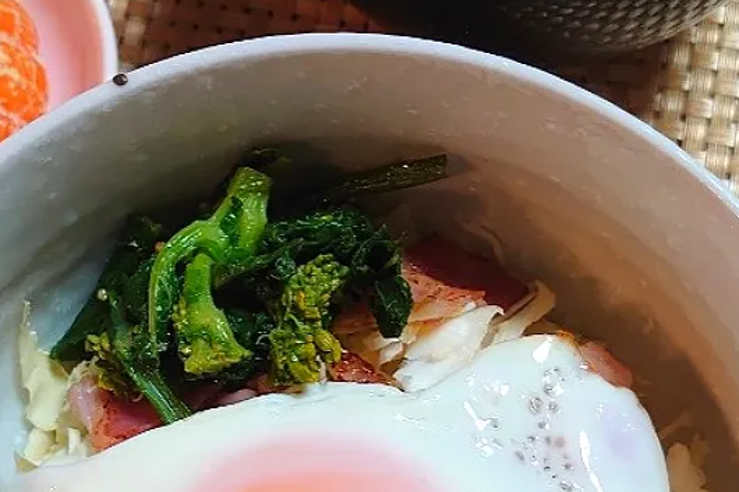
Query: Say the depth of point [84, 417]. Give it in inches. Leave out the unit.
Result: 11.7
Query: Can you estimate how far the broccoli rabe located at [244, 282] is from point [317, 152]? Give it in inches. Leave out the unit.
Result: 0.8
Query: which one is more distant point [227, 2] or point [317, 152]
Result: point [227, 2]
